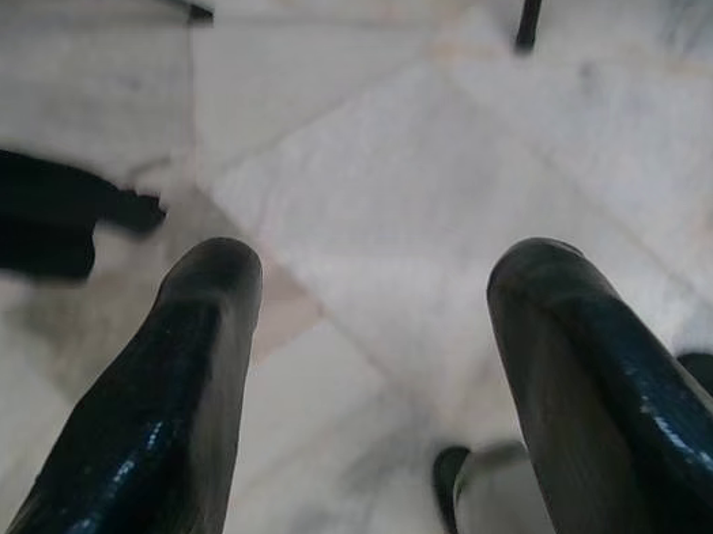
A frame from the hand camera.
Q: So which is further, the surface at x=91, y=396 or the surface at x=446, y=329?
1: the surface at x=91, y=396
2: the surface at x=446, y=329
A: 2
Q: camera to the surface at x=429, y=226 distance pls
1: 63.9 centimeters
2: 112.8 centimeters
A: 1
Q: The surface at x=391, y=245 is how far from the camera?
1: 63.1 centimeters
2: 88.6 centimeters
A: 1
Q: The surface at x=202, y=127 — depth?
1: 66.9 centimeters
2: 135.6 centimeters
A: 1
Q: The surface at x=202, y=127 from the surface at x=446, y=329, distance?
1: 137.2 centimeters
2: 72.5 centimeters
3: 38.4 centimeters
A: 3
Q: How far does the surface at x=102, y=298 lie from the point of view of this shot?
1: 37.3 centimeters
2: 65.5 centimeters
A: 2
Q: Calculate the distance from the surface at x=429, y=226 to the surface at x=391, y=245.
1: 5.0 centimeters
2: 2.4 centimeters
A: 1
